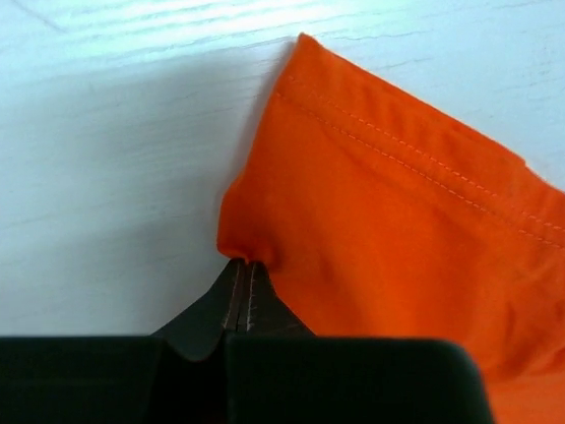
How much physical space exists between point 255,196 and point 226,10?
59 mm

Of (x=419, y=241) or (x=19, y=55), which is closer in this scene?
(x=19, y=55)

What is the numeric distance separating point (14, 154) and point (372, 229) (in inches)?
4.93

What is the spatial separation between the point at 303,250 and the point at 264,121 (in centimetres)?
4.9

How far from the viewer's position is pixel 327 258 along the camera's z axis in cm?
15.1

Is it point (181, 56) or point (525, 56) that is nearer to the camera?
point (181, 56)

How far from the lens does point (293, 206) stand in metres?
0.143

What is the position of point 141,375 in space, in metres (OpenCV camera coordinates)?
(-0.012, 0.014, 0.034)

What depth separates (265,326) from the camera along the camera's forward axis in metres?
0.084

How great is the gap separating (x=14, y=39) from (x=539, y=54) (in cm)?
16.9

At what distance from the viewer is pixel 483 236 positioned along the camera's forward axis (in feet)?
0.520

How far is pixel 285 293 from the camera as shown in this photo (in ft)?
0.508

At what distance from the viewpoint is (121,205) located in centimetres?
13.4

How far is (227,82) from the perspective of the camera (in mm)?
127

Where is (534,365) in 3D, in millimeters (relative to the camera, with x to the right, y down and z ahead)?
(114, 70, 183)

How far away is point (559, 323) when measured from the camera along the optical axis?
0.178 meters

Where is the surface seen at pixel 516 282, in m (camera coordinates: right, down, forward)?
(0.097, 0.029, 0.168)

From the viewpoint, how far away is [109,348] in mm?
33

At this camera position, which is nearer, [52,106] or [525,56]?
[52,106]

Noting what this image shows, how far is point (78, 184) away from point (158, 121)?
0.034 meters

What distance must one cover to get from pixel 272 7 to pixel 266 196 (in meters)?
0.060
